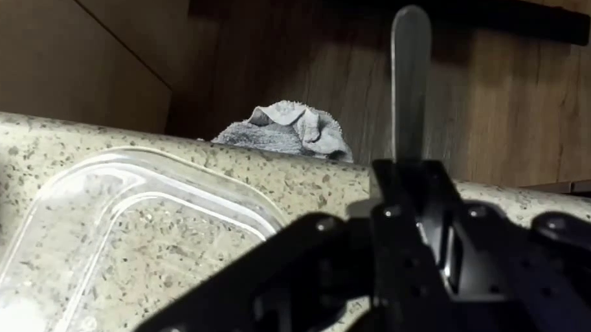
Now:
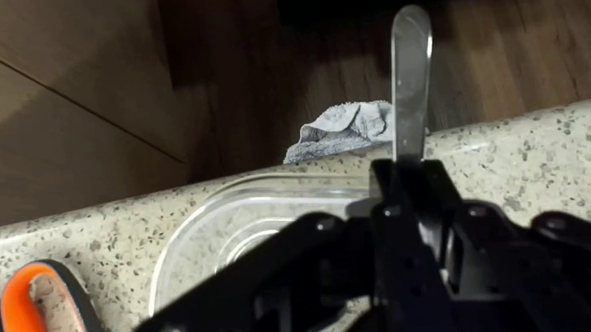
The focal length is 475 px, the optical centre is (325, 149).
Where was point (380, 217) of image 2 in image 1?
on the gripper
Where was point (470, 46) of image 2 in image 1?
[480, 80]
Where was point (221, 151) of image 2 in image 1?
[212, 90]
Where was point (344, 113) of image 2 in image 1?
[292, 111]
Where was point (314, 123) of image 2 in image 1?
[266, 109]
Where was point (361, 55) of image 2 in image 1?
[375, 50]
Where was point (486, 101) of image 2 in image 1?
[473, 137]
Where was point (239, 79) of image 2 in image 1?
[253, 30]
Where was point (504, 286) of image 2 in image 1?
on the gripper
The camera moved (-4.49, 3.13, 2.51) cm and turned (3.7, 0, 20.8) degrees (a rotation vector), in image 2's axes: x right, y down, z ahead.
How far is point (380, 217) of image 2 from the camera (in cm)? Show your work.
In image 1: it moves with the camera, so can't triangulate
Depth ≈ 12.5 cm
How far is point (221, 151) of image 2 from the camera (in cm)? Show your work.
In image 1: (212, 90)
Lens distortion: small
Corrected for the turn = (212, 90) rotated by (-3.7, 0, -20.8) degrees = (204, 164)
Disparity in x = 204 - 221 = -17 px
Pixels from centre = 204 - 325 = -121 px
Depth = (focal length * move right - pixels from centre * move ahead) / disparity = (475 * (-4.49) - (-121) * 2.51) / (-17) = (-2132.75 - (-303.71)) / (-17) = -1829.04 / (-17) = 107.6 cm
